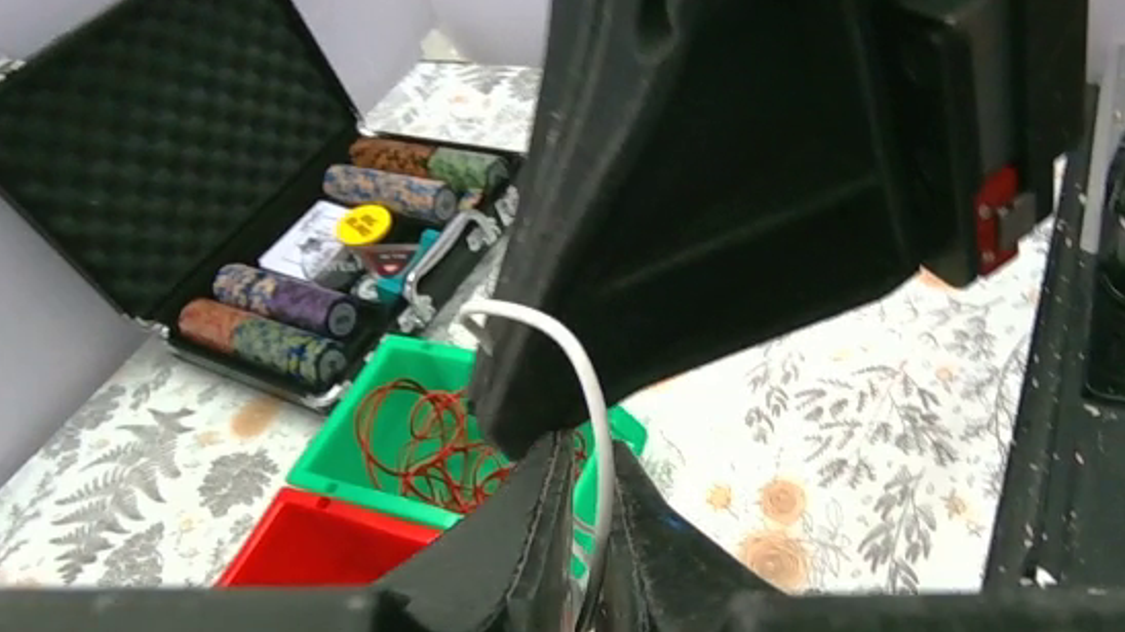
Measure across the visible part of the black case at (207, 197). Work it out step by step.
Actual span: about 30.1 cm
Edge pixels: (109, 301), (331, 68)
Apparent span = sqrt((331 - 109)^2 + (301 - 68)^2) = 322 px
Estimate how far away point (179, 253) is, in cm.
69.2
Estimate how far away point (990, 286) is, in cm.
55.5
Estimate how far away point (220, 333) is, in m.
0.644
